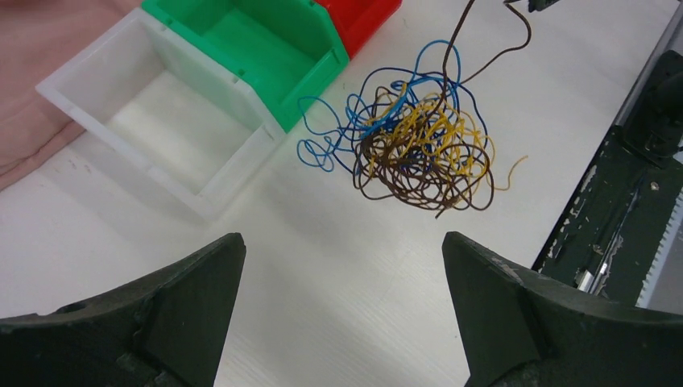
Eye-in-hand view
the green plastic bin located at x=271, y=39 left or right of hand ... left
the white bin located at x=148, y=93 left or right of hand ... left
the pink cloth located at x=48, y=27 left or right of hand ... left
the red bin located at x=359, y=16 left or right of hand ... right
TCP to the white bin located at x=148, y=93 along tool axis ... 26 cm
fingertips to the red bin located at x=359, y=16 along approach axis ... 34 cm
